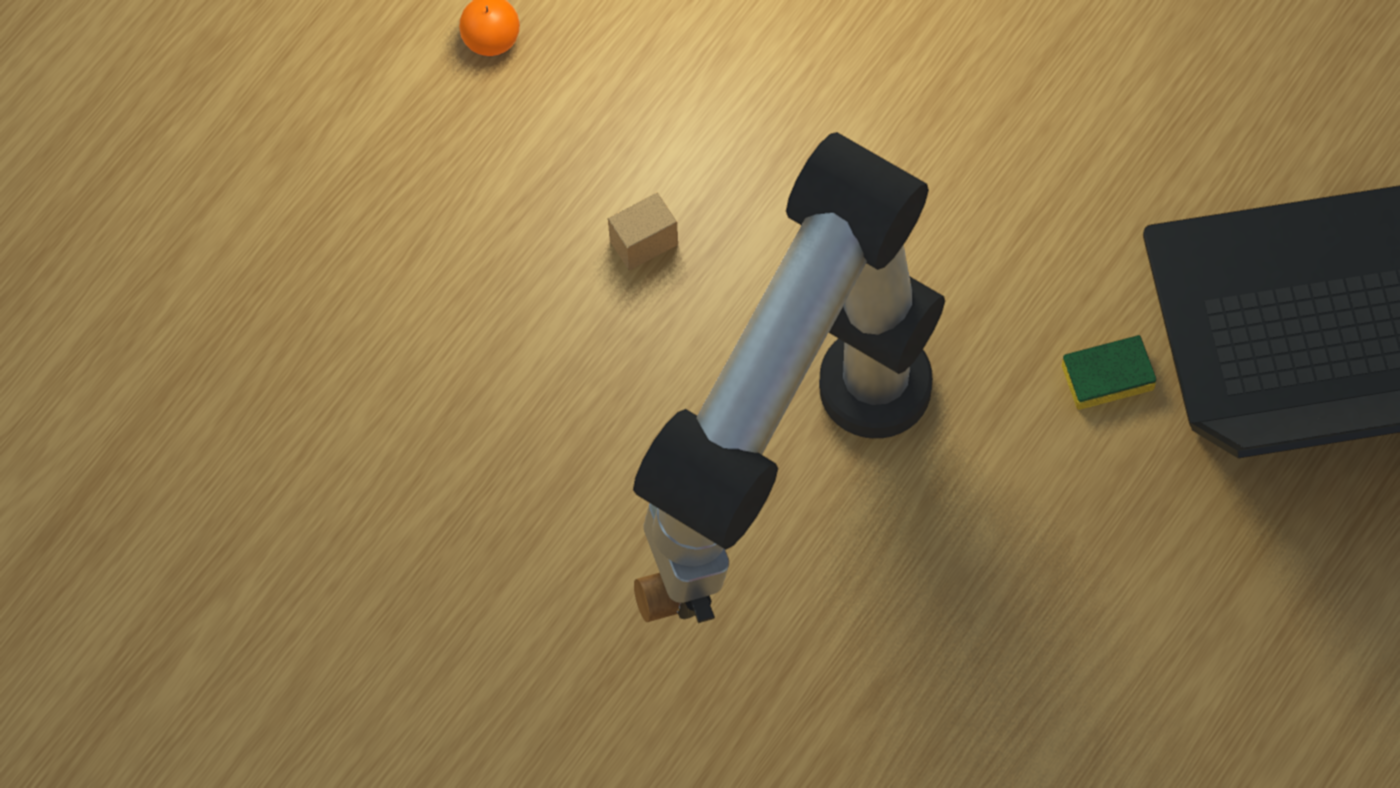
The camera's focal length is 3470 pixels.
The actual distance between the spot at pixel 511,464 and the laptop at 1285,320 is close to 0.8 meters.
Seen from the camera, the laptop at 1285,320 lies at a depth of 3.6 meters.
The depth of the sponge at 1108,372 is 3.6 meters.
